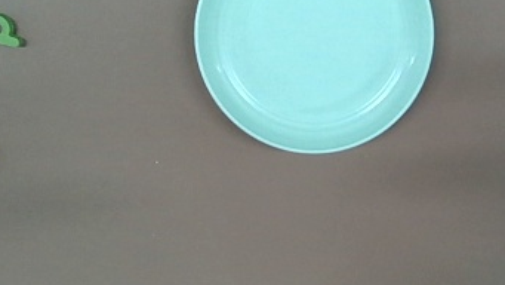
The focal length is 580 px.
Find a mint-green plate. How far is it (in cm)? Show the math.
Position in the image: (314, 33)
Opposite edges: (194, 34), (433, 34)
Size in the image = 433 - 194 = 239 px
Actual size: about 19.8 cm
Distance = focal length * actual size / size in the image = 580 * 19.8 / 239 = 48.1 cm
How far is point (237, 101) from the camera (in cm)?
49.8
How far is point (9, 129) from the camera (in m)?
0.517
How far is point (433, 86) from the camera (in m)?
0.513
